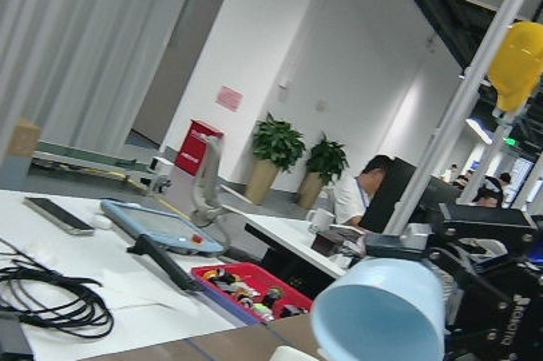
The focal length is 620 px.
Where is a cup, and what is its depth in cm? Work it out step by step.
Position in the image: (379, 316)
Edges: (312, 322), (443, 322)
Span in the image = 443 - 312 = 131 px
Real span ≈ 8.9 cm
Depth = focal length · real span / span in the image = 620 · 8.9 / 131 = 42.1 cm
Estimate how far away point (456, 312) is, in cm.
43.0
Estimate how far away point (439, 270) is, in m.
0.434
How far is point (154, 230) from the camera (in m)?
1.545
